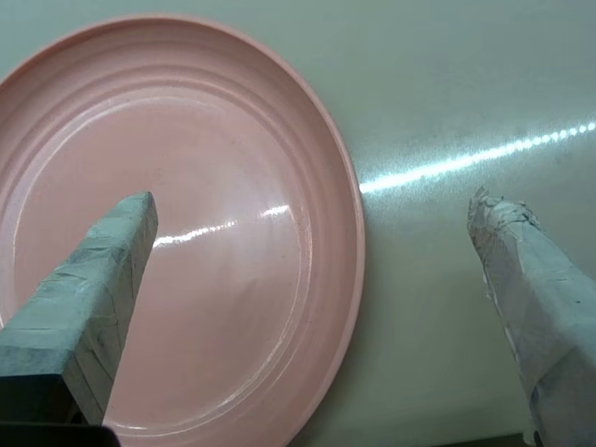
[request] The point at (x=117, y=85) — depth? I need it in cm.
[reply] 21.1 cm
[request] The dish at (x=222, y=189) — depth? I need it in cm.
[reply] 19.3 cm
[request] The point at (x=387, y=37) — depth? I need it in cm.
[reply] 18.9 cm
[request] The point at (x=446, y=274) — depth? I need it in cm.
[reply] 17.0 cm
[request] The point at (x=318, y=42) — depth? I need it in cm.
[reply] 19.5 cm
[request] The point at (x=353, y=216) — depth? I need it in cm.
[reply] 16.2 cm
